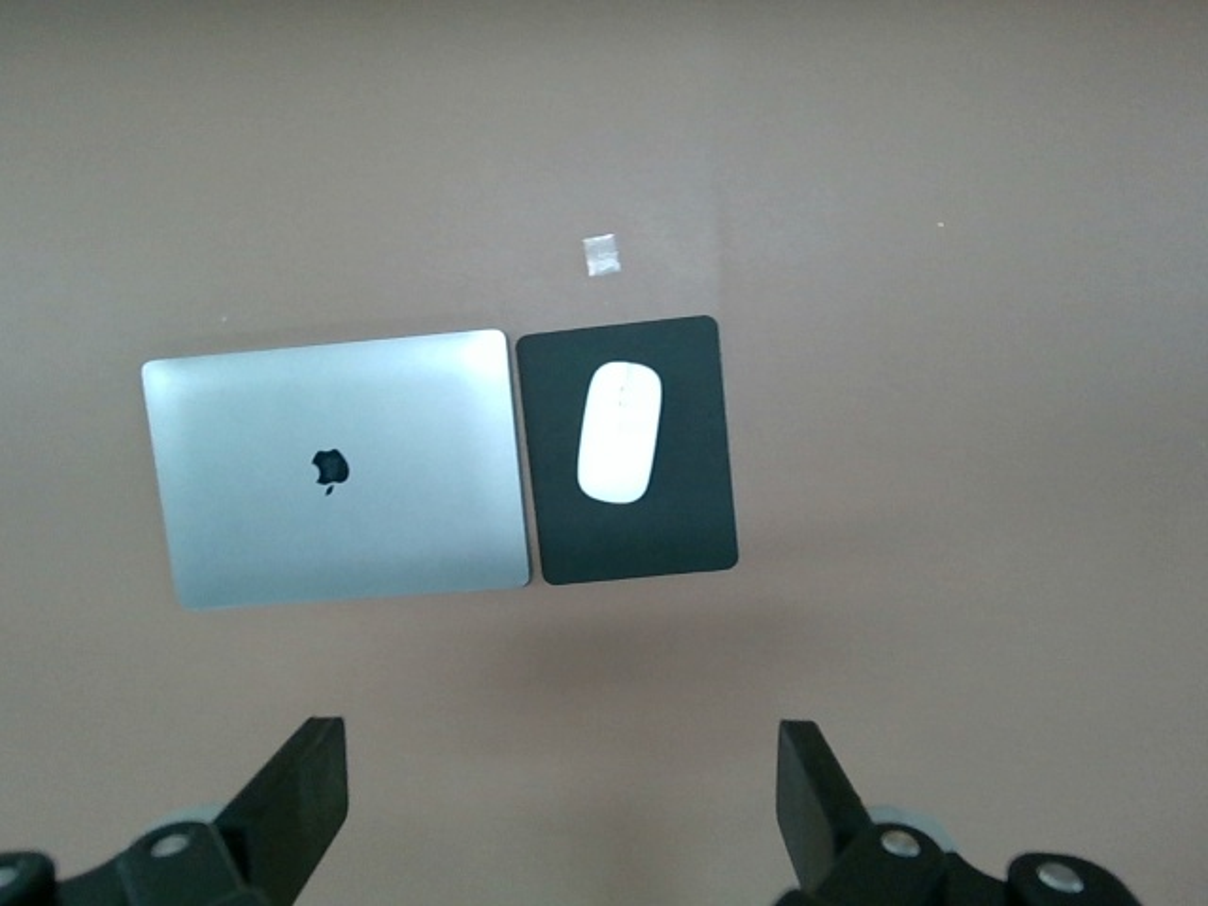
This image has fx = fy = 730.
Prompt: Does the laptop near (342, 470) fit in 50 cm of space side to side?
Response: Yep.

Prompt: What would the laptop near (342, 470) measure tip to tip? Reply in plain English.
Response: I'd say 30.5 cm.

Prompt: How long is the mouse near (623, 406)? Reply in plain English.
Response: My estimate is 11.3 cm.

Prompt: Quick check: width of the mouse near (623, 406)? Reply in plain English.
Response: It's about 6.0 cm across.

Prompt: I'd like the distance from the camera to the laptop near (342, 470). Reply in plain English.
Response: It's 59.5 cm away.

